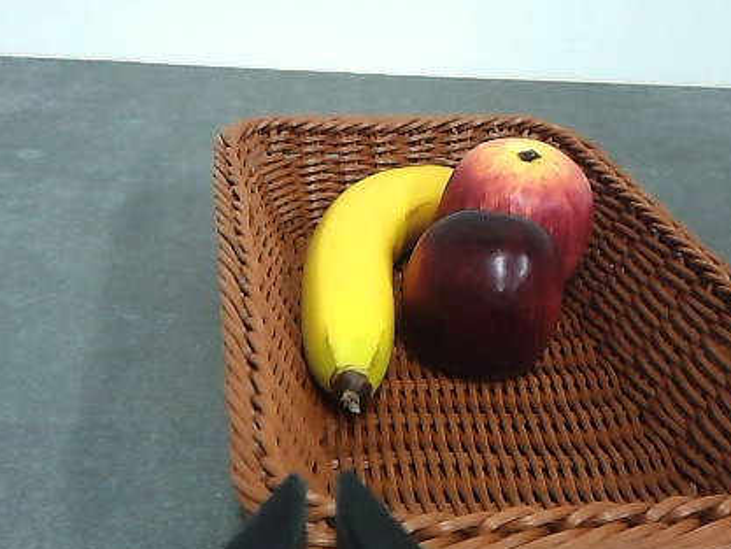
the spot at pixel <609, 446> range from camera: 29.7 centimeters.
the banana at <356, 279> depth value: 31.4 centimeters.
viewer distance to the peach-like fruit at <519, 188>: 34.3 centimeters.
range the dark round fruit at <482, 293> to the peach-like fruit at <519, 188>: 6.6 centimeters.
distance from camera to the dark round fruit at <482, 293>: 29.8 centimeters.
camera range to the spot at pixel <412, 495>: 27.0 centimeters.
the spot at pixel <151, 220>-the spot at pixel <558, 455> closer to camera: The spot at pixel <558, 455>.
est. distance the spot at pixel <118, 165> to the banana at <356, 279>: 25.3 centimeters.
